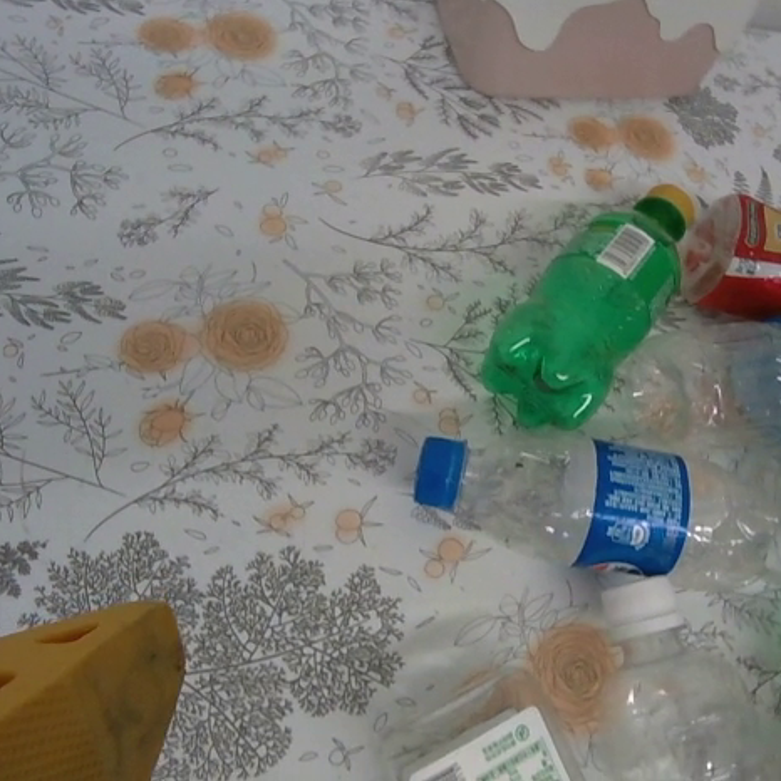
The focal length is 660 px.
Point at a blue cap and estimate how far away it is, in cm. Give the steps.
Location: (441, 461)
Endpoints: (433, 507), (446, 438)
Span in pixels = √((446 - 433)² + (507 - 438)²) = 70 px
Physical span ≈ 3.0 cm
Depth = focal length · physical span / span in pixels = 660 · 3.0 / 70 = 28.3 cm
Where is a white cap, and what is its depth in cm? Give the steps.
Location: (642, 607)
Endpoints: (605, 618), (676, 598)
Span in pixels = √((676 - 605)² + (618 - 598)²) = 74 px
Physical span ≈ 3.0 cm
Depth = focal length · physical span / span in pixels = 660 · 3.0 / 74 = 26.8 cm
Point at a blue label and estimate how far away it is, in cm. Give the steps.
Location: (639, 527)
Endpoints: (627, 570), (647, 451)
Span in pixels = √((647 - 627)² + (570 - 451)²) = 121 px
Physical span ≈ 5.1 cm
Depth = focal length · physical span / span in pixels = 660 · 5.1 / 121 = 27.8 cm
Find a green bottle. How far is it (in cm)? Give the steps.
Location: (557, 347)
Endpoints: (546, 271), (644, 336)
Span in pixels = √((644 - 546)² + (336 - 271)²) = 118 px
Physical span ≈ 5.7 cm
Depth = focal length · physical span / span in pixels = 660 · 5.7 / 118 = 31.9 cm
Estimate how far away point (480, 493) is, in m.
0.278
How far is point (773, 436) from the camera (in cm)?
32.6
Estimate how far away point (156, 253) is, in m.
0.325
